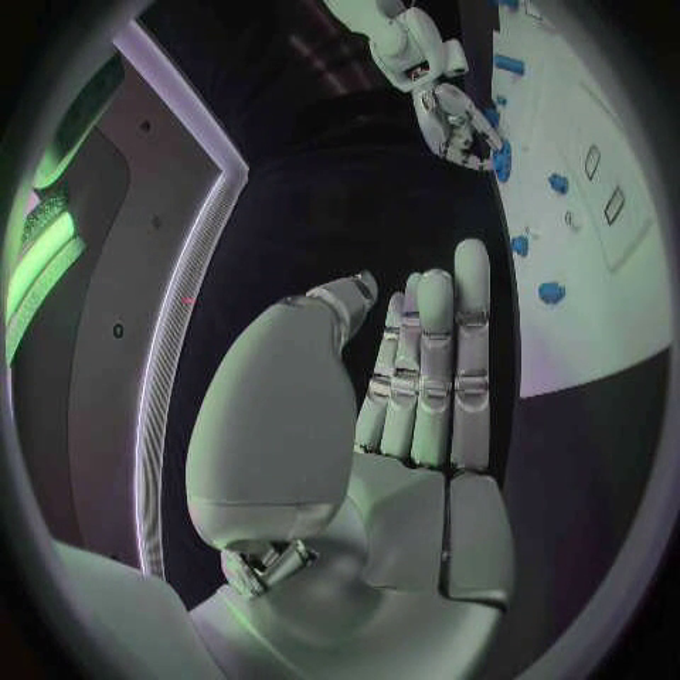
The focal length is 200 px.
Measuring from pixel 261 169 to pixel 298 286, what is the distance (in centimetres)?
94.7

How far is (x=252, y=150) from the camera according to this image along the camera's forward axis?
995 millimetres

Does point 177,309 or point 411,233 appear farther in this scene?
point 177,309

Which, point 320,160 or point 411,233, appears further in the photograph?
point 320,160

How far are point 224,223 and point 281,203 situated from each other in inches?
20.68

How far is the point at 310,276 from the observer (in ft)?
2.254

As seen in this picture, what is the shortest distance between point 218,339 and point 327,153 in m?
0.919

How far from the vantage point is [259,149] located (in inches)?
38.61

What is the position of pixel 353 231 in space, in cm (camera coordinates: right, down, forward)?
(3.6, -31.5, 66.1)

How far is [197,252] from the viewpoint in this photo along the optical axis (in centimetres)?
95.6

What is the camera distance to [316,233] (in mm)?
725

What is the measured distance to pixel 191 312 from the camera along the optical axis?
39.11 inches

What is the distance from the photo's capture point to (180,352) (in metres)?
0.955

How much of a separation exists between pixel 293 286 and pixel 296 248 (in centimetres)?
14.4

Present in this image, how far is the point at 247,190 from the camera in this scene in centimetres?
106.7

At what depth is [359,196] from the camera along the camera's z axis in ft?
2.252

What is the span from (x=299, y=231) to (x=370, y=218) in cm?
30.5

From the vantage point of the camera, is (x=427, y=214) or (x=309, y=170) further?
(x=309, y=170)

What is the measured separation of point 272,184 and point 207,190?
1.452 feet

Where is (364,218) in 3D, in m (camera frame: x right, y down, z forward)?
(0.077, -0.355, 0.656)

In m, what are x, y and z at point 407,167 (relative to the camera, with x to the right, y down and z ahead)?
(0.251, -0.546, 0.630)
